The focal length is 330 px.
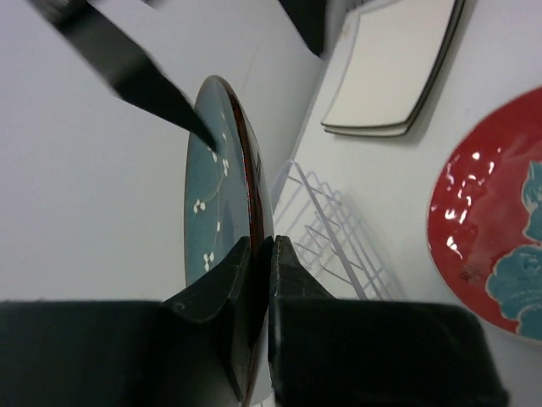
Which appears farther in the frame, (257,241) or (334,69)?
(334,69)

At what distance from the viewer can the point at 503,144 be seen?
0.993 feet

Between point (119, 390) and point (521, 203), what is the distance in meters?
0.340

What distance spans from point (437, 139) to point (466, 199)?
0.384ft

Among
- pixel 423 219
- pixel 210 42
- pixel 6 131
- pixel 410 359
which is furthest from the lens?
pixel 210 42

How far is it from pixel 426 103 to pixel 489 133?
0.475ft

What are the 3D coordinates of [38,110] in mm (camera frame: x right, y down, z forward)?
(-428, -177, 596)

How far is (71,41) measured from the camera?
0.471 ft

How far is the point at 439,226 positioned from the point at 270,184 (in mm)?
511

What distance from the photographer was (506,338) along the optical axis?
0.278 metres

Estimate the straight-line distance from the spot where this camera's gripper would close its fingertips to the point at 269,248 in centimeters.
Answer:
1.6

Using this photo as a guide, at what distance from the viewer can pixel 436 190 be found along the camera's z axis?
347mm

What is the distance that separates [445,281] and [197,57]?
0.620m

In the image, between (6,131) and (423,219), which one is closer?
(423,219)

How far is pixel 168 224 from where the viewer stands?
0.733 meters

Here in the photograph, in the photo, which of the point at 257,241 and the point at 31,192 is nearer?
the point at 257,241

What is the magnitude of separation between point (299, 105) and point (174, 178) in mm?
334

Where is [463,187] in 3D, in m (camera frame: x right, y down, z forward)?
(0.188, -0.020, 0.325)

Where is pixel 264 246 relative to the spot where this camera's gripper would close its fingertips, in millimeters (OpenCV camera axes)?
(2, -1, -17)

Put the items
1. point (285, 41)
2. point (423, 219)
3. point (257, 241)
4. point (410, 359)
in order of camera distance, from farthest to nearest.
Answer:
1. point (285, 41)
2. point (423, 219)
3. point (257, 241)
4. point (410, 359)

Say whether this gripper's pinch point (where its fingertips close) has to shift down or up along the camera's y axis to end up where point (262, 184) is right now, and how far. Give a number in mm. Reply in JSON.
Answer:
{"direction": "up", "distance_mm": 26}

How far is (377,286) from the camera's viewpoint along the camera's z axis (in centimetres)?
42.4

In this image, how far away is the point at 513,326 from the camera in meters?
0.250

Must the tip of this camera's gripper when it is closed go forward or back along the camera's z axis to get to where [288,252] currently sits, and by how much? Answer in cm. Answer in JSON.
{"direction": "back", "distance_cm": 2.9}

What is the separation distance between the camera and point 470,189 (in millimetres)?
319

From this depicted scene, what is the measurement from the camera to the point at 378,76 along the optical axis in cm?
51.2

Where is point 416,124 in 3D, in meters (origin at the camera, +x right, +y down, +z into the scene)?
(0.194, -0.114, 0.446)
